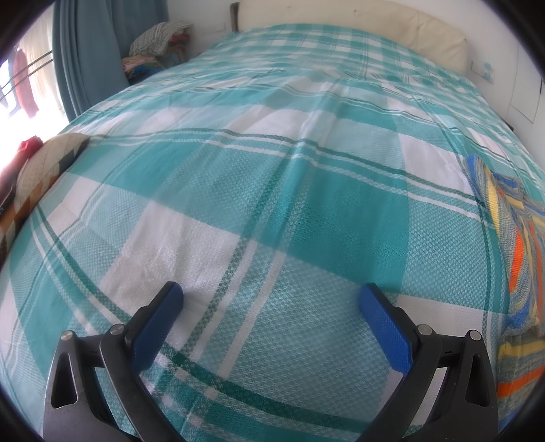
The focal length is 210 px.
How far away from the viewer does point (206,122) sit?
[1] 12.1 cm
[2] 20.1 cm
2
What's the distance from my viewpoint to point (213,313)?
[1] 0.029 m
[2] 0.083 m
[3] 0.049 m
2
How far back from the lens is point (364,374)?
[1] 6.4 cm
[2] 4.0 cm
1
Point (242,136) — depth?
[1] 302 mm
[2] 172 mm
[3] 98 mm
2
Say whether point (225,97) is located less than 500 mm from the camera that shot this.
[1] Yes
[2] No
1
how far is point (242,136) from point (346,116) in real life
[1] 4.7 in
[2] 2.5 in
1
